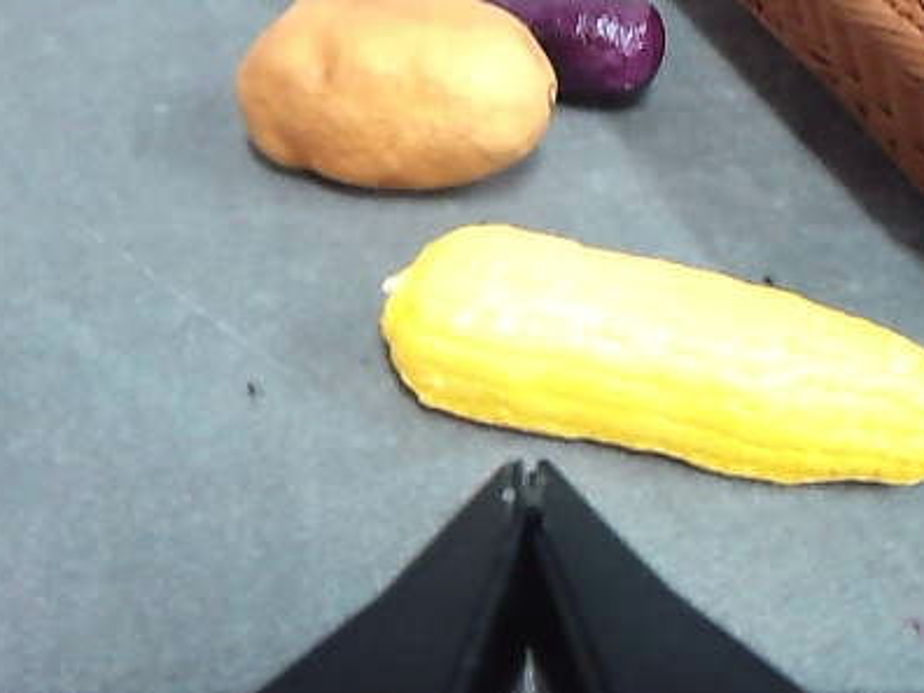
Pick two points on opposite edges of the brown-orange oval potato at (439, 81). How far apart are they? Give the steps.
Actual span ~ 9.0 cm
Edge pixels: (239, 81), (554, 81)
Span in pixels = 554 - 239 = 315 px
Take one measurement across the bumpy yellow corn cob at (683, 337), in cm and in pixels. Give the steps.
Actual span ~ 4.3 cm
Edge pixels: (659, 452), (698, 269)
Span in pixels = sqrt((698 - 659)**2 + (452 - 269)**2) = 187 px
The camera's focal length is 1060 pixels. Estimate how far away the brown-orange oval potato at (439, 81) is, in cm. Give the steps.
Depth = focal length * actual span / span in pixels = 1060 * 9.0 / 315 = 30.3 cm
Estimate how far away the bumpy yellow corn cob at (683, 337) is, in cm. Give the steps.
Depth = focal length * actual span / span in pixels = 1060 * 4.3 / 187 = 24.4 cm
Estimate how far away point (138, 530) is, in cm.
22.5
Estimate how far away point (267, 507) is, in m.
0.231
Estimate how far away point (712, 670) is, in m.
0.082
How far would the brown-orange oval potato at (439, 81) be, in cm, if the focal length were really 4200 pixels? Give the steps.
Depth = focal length * actual span / span in pixels = 4200 * 9.0 / 315 = 120.0 cm
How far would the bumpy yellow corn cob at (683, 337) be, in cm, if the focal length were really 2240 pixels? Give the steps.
Depth = focal length * actual span / span in pixels = 2240 * 4.3 / 187 = 51.5 cm
